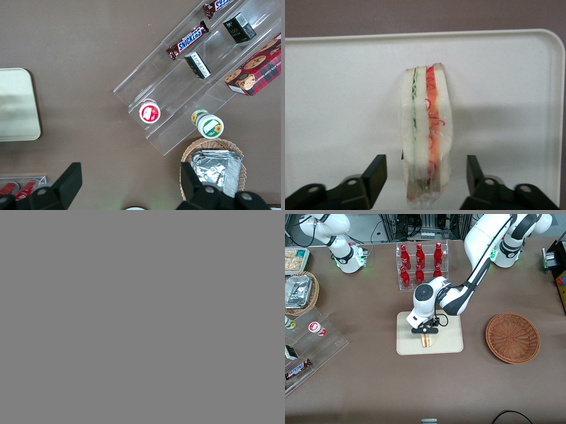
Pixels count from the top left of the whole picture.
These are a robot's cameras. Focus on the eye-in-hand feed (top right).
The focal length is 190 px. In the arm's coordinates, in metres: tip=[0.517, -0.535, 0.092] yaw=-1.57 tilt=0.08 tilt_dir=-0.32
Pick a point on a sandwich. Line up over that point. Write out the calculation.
Sandwich: pixel (426, 132)
Where the gripper would land: (427, 158)
Gap right in the picture ≈ -0.001 m
Gap up in the picture ≈ 0.023 m
Picture right, in the arm's axes = (cos(yaw), sin(yaw)) = (cos(-1.57), sin(-1.57)) = (0.001, -1.000)
Picture up, in the arm's axes = (-sin(yaw), cos(yaw)) = (1.000, 0.001)
Move = gap right * picture right + gap up * picture up = -0.001 * (0.001, -1.000) + 0.023 * (1.000, 0.001) = (0.023, 0.001) m
Goal = tip + move = (0.517, -0.535) + (0.023, 0.001) = (0.540, -0.534) m
Distance to move = sqrt(0.023^2 + 0.001^2) = 0.023 m
Lined up before moving (within 0.02 m)? 0.023 >= 0.02, so no
